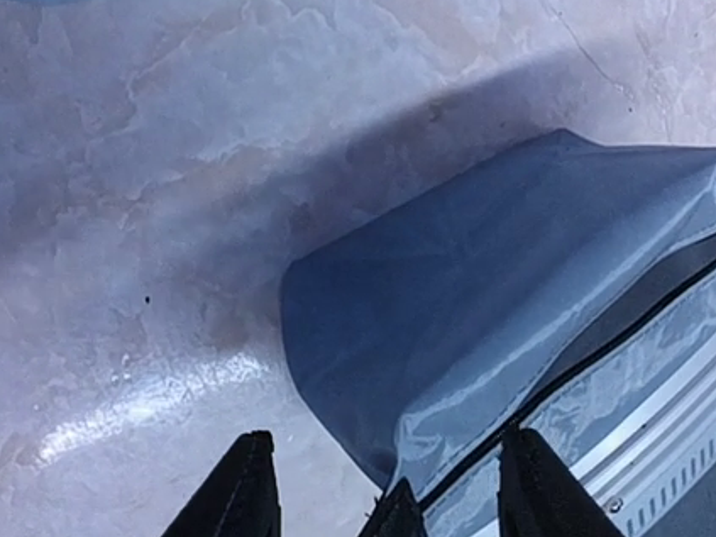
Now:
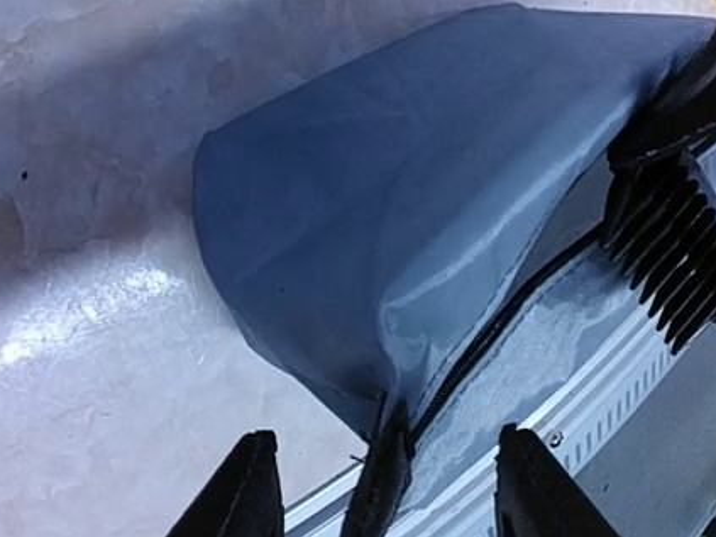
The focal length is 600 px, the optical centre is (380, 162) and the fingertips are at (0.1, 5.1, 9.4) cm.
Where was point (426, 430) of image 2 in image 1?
[436, 501]
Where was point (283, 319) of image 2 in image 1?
[338, 416]
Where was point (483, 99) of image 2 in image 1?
[511, 243]
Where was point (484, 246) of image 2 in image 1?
[488, 379]
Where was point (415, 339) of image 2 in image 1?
[430, 438]
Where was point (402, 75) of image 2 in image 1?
[450, 215]
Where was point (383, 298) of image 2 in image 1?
[403, 411]
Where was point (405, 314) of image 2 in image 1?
[421, 421]
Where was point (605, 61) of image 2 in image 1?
[615, 213]
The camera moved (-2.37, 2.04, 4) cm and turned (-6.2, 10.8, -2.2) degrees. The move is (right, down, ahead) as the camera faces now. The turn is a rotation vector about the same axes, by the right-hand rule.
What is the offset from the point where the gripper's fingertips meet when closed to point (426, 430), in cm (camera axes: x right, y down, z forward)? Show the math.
Same point in image 1: (436, 501)
Lens distortion: significant, but it mostly cancels in the depth
With the camera's turn undone = (436, 501) rotated by (6.2, -10.8, 2.2) degrees = (311, 420)
Shift in x = 311 - 426 = -115 px
Pixels from centre = 311 - 380 = -69 px
Depth = (focal length * move right - pixels from centre * move ahead) / shift = (600 * (-2.37) - (-69) * 4) / (-115) = (-1422 - (-276)) / (-115) = -1146 / (-115) = 10.0 cm
Right of the camera ≈ 0.8 cm
Down from the camera ≈ 4.8 cm
Offset = (right, down, depth) - fingertips = (0.8, 4.8, 10.0) - (0.1, 5.1, 9.4) = (0.7, -0.3, 0.6) cm
Would the fingertips close on that exact spot? maybe
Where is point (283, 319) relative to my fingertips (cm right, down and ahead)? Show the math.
Same point in image 1: (338, 416)
Lens distortion: significant, but it mostly cancels in the depth
With the camera's turn undone = (338, 416) rotated by (6.2, -10.8, 2.2) degrees = (217, 345)
Shift in x = 217 - 283 = -66 px
Pixels from centre = 217 - 380 = -163 px
Depth = (focal length * move right - pixels from centre * move ahead) / shift = (600 * (-2.37) - (-163) * 4) / (-66) = (-1422 - (-652)) / (-66) = -770 / (-66) = 11.7 cm
Right of the camera = (x - centre x) * depth / focal length = (283 - 380) * 11.7 / 600 = -1.9 cm
Down from the camera = (y - centre y) * depth / focal length = (319 - 162) * 11.7 / 600 = 3.1 cm
Offset = (right, down, depth) - fingertips = (-1.9, 3.1, 11.7) - (0.1, 5.1, 9.4) = (-2.0, -2.0, 2.3) cm
Would the fingertips close on that exact spot? no
